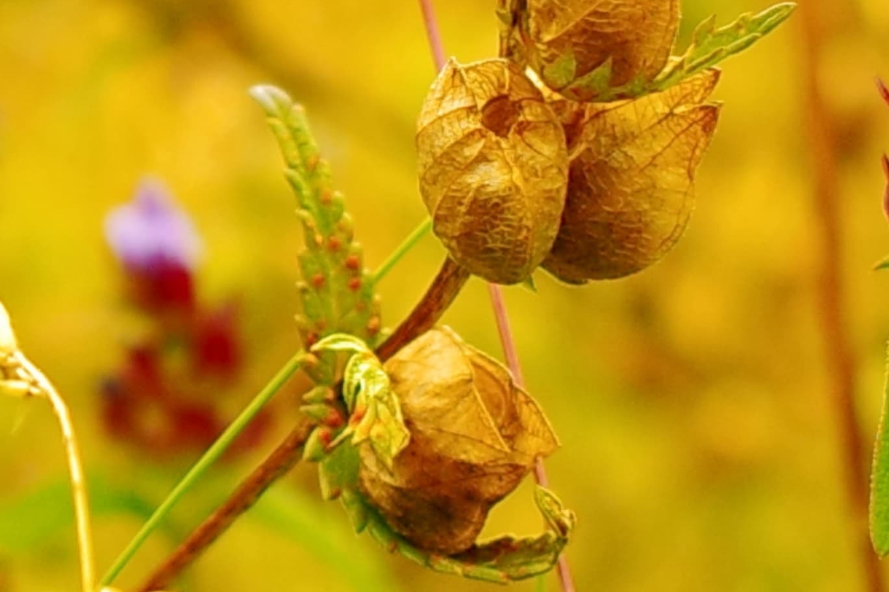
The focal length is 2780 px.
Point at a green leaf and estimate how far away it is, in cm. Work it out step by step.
Position in the image: (323, 237)
Edge pixels: (285, 93), (329, 383)
Span in pixels = √((329 - 285)² + (383 - 93)²) = 293 px
Actual span ≈ 2.0 cm
Depth = focal length × actual span / span in pixels = 2780 × 2.0 / 293 = 19.0 cm
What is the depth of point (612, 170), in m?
0.18
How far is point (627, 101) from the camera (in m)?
0.18
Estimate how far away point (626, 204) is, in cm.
18.0
